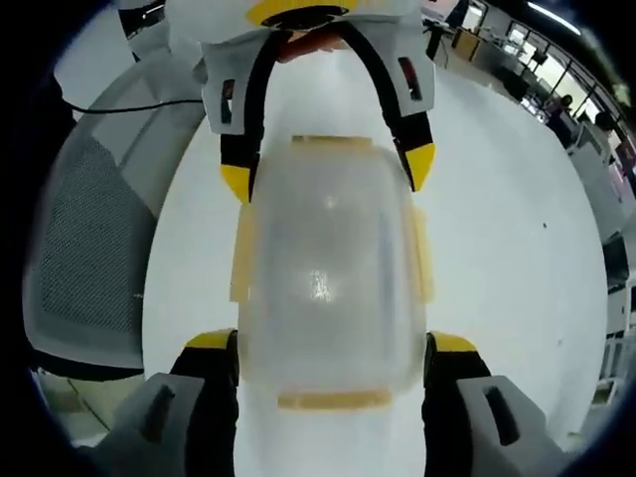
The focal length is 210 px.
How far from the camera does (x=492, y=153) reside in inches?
10.16

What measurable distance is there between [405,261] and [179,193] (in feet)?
0.864

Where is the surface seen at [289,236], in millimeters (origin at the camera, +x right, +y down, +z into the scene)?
(-25, -4, 146)

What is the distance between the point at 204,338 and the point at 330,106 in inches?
12.41

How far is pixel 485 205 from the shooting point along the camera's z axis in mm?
218

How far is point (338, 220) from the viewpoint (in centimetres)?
14.8

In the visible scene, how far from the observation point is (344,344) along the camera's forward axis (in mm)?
127

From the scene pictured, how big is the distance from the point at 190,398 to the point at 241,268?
0.107m

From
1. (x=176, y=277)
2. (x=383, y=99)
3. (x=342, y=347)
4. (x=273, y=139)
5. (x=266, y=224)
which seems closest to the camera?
(x=383, y=99)

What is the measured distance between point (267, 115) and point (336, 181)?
0.196 meters

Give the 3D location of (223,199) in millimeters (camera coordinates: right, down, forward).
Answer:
(-113, -47, 211)

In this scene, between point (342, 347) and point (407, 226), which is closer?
point (342, 347)

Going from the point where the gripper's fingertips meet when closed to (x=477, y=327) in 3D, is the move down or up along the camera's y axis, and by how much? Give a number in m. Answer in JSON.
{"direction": "down", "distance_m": 0.036}

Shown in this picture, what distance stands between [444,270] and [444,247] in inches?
0.97

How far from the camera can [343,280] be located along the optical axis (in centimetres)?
13.8

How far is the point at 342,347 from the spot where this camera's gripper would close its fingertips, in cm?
1.5

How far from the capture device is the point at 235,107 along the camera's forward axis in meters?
0.088

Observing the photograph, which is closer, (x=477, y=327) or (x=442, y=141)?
(x=477, y=327)

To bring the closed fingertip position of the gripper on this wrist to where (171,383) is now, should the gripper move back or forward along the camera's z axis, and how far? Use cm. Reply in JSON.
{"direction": "back", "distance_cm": 8.2}

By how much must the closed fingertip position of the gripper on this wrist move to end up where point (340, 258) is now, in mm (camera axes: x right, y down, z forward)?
(-1, -44, 15)

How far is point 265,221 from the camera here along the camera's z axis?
0.488 ft

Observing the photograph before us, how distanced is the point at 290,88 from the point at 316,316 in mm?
350

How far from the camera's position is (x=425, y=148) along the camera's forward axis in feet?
0.351

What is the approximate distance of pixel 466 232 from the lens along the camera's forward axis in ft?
0.669

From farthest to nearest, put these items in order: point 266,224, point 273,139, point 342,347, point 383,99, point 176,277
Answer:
point 273,139 → point 176,277 → point 266,224 → point 342,347 → point 383,99

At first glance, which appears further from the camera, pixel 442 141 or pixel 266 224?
pixel 442 141

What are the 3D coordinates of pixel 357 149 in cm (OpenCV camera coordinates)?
(2.6, -7.6, 16.2)
